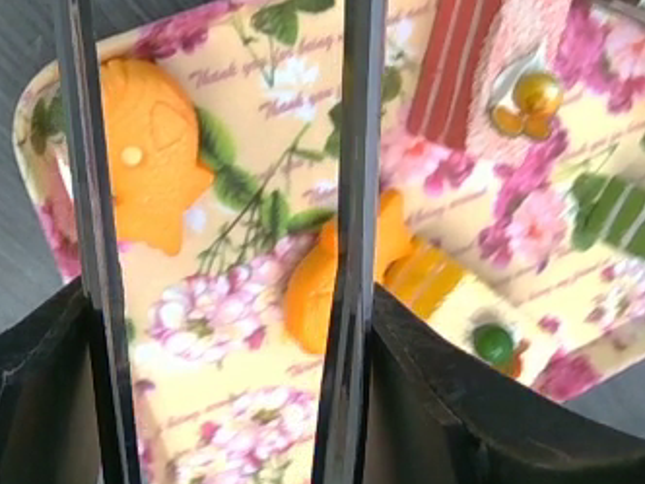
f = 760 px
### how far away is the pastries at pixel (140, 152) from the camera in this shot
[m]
From the viewpoint of this photo, the pastries at pixel (140, 152) are 0.214 m away.

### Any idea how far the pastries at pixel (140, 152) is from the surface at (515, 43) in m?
Going straight from the pastries at pixel (140, 152) to the surface at (515, 43) covers 0.119 m.

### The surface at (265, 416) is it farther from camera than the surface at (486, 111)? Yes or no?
yes

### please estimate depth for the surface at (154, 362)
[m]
From the look of it, the surface at (154, 362) is 0.262 m from the camera.

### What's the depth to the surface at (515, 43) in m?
The camera is separated from the surface at (515, 43) by 0.238 m.

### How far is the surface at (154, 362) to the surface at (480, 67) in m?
Straight-line distance, the surface at (154, 362) to the surface at (480, 67): 0.146 m.

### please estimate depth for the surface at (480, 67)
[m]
The photo places the surface at (480, 67) at a depth of 0.238 m.

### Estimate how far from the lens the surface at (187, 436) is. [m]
The camera's distance to the surface at (187, 436) comes out to 0.281 m.

